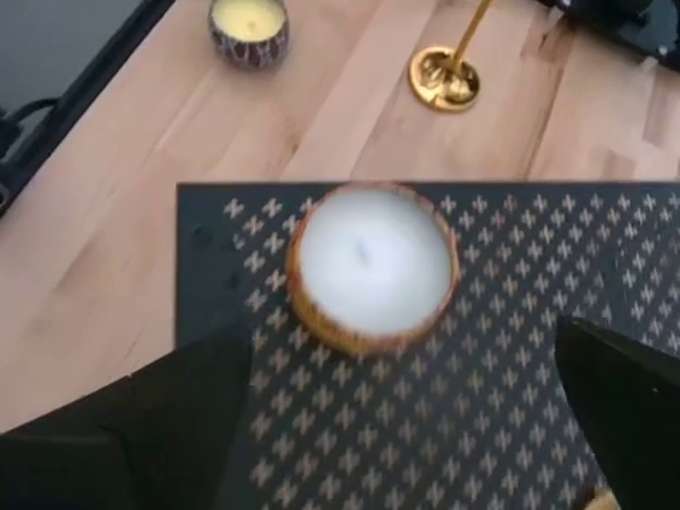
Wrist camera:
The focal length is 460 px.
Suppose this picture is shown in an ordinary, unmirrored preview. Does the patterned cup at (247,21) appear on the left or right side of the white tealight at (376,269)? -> Left.
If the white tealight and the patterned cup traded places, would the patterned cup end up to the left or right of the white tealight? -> Right.
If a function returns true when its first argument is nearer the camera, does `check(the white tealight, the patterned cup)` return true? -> Yes.
